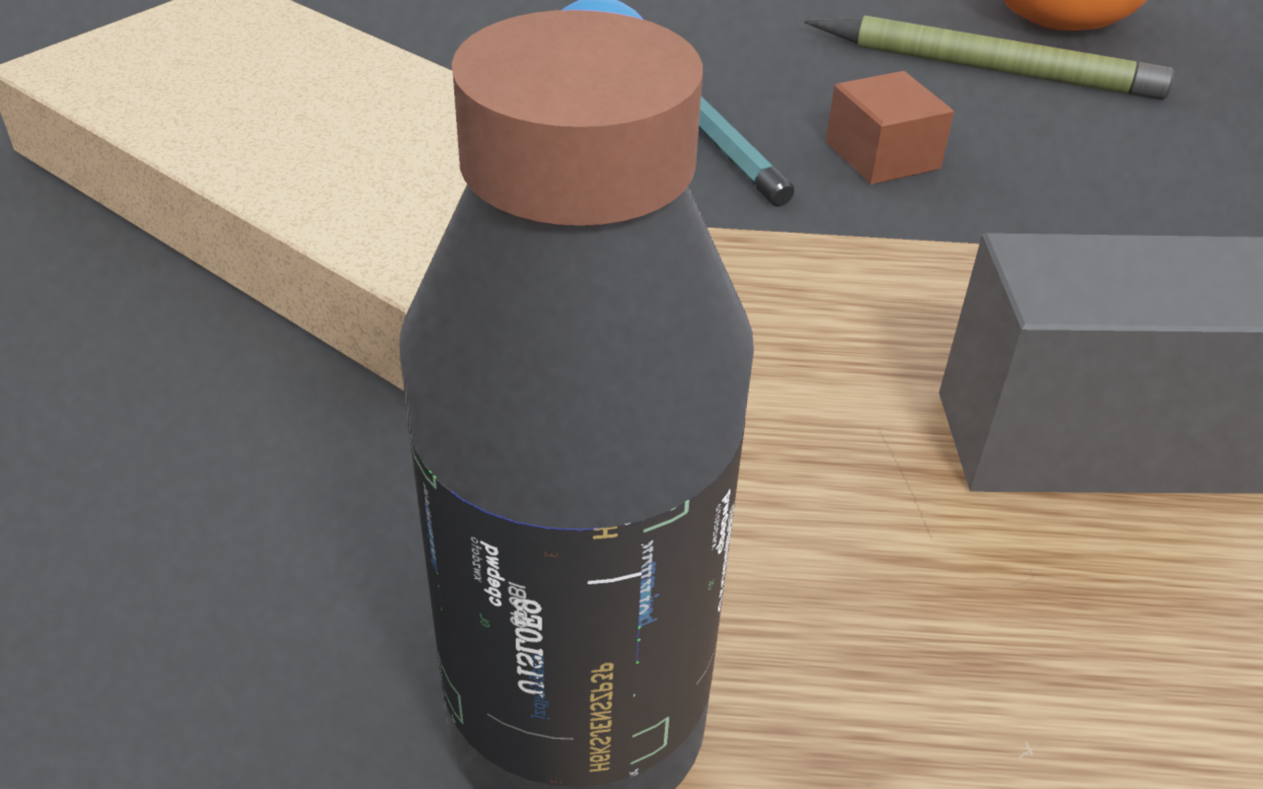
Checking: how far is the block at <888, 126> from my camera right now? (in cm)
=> roughly 37.1 cm
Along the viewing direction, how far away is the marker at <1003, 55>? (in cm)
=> roughly 43.9 cm
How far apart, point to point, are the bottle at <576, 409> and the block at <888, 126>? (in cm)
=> roughly 25.1 cm
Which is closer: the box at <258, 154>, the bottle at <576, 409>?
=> the bottle
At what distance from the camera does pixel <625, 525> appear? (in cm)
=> roughly 16.3 cm
